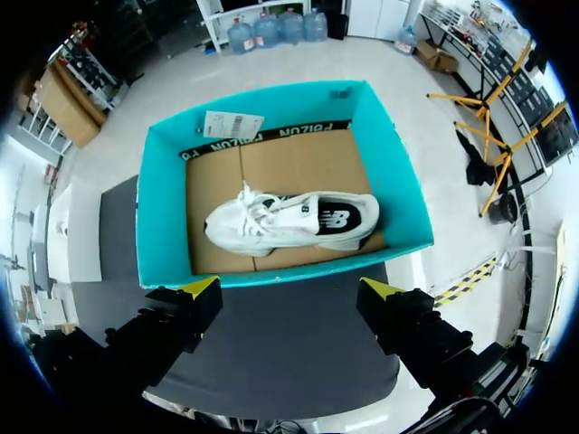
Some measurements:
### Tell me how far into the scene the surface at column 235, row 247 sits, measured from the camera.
Depth: 30.5cm.

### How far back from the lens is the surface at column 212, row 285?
Maybe 9.7cm.

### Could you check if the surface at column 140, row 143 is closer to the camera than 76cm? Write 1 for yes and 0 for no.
0

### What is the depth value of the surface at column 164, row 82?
167.1cm or so.

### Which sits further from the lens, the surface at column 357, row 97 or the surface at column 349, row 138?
The surface at column 349, row 138, it's more distant.

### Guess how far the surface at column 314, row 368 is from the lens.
29.3cm.

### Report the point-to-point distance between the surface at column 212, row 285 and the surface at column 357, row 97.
Somewhere around 36.1cm.

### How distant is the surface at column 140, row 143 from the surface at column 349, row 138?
It's about 207.2cm.

